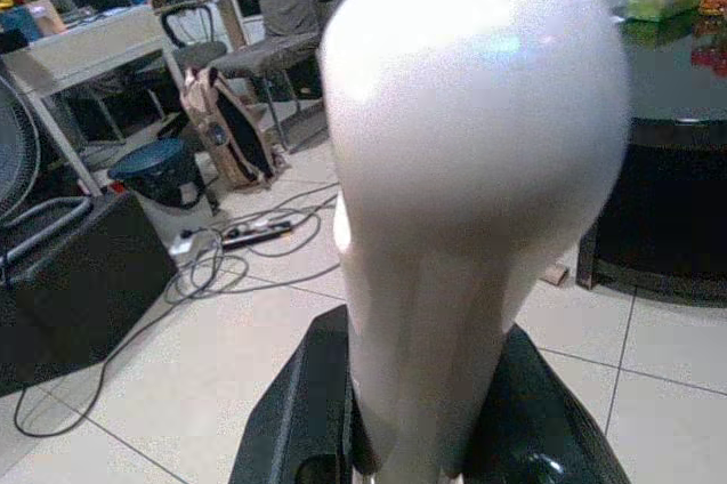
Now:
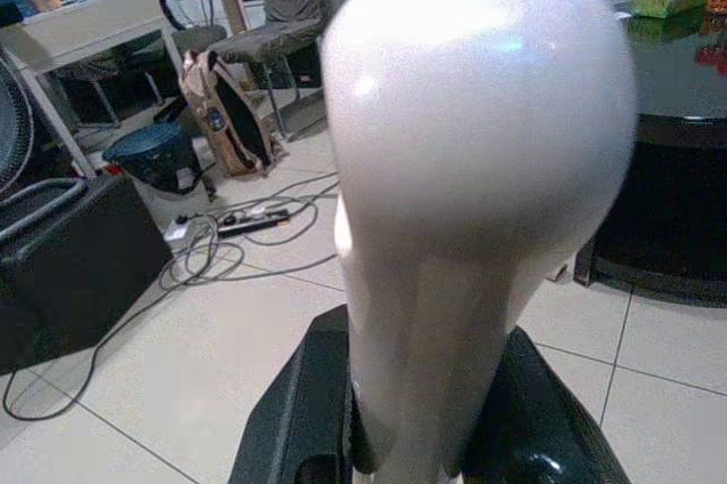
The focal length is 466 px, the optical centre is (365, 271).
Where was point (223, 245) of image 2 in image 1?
[227, 258]
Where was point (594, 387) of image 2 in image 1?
[598, 391]
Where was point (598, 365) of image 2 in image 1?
[602, 369]
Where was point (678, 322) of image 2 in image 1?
[682, 323]
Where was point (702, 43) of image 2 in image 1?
[697, 45]
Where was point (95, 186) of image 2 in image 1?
[100, 204]
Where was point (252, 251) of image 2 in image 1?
[256, 263]
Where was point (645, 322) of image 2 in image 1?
[648, 324]
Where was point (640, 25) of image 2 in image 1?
[634, 29]
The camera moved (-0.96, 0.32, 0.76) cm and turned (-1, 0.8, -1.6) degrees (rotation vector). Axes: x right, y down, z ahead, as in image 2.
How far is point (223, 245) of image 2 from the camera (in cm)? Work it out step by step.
In image 1: (227, 258)
Lens distortion: small
Without the rotation = (227, 258) rotated by (1, -0.8, 1.6) degrees = (220, 246)
Disparity in x = 220 − 223 = -3 px, too small to triangulate
Depth by eye ≈ 138.6 cm
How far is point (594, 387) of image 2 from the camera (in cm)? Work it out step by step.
In image 1: (598, 391)
Lens distortion: small
Without the rotation = (598, 391) rotated by (1, -0.8, 1.6) degrees = (586, 388)
Disparity in x = 586 − 594 = -8 px, too small to triangulate
Depth by eye ≈ 81.3 cm
